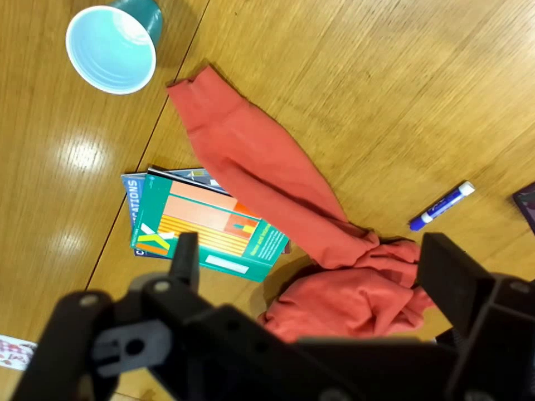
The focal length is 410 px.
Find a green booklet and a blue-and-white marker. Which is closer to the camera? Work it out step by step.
Green booklet: at (206, 229), depth: about 75.1 cm
Blue-and-white marker: at (442, 206), depth: about 68.1 cm
Comparison: 68.1 < 75.1
Answer: blue-and-white marker
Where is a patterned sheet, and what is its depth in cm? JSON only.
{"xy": [8, 352], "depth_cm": 118.0}
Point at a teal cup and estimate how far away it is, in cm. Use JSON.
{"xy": [114, 49], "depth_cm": 47.8}
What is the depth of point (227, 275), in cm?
86.2
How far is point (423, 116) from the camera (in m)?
0.586
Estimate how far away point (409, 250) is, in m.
0.739
